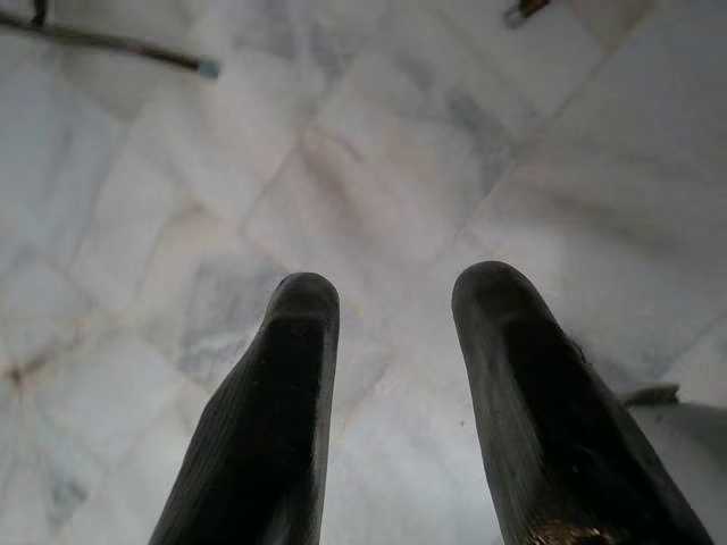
How far is the spot at (187,31) from where the picture was taken?
(A) 79.2 cm
(B) 388.2 cm
(C) 134.6 cm
(D) 228.5 cm
(A) 79.2 cm
I want the one farther from the camera, the spot at (611,312) or the spot at (141,102).
(A) the spot at (611,312)
(B) the spot at (141,102)
(B) the spot at (141,102)
distance camera the spot at (192,191)
(A) 121.3 cm
(B) 77.8 cm
(B) 77.8 cm
